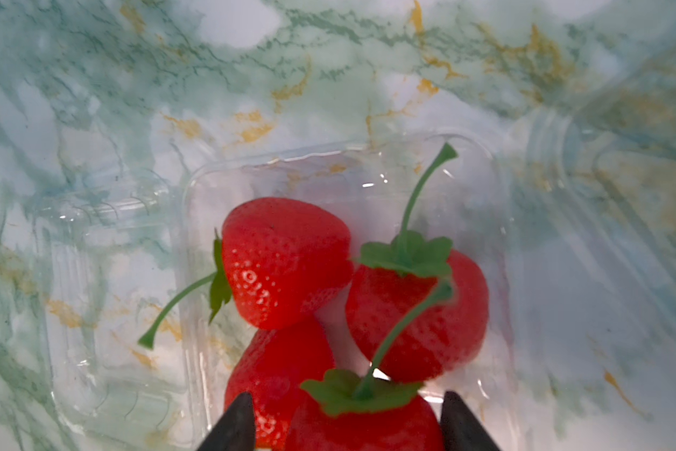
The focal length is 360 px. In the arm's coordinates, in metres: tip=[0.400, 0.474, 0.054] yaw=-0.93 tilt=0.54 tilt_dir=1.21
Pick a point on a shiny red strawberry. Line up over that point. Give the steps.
Shiny red strawberry: at (286, 356)
Spot straight below the gripper: (338, 413)
Gap right in the picture ≈ -0.021 m
Gap up in the picture ≈ 0.007 m
Picture right, in the arm's axes = (cos(yaw), sin(yaw)) = (cos(-0.93), sin(-0.93)) = (0.598, -0.802)
Picture up, in the arm's axes = (-sin(yaw), cos(yaw)) = (0.802, 0.598)
Move = gap right * picture right + gap up * picture up = -0.021 * (0.598, -0.802) + 0.007 * (0.802, 0.598) = (-0.007, 0.021) m
New position = tip + move = (0.400, 0.474) + (-0.007, 0.021) = (0.393, 0.495) m
Length of the move = sqrt((-0.007)^2 + 0.021^2) = 0.022 m
Lined up before moving (within 0.02 m)? 0.022 >= 0.02, so no
